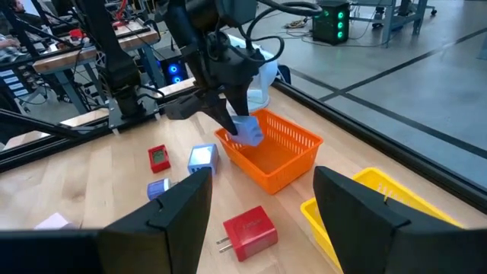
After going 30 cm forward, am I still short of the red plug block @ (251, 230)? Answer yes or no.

No

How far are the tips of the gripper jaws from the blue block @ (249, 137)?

Approximately 29.0 cm

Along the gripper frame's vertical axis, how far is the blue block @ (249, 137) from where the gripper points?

8.7 cm down

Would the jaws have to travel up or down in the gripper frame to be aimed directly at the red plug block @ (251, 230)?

Down

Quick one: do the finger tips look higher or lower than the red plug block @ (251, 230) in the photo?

Higher

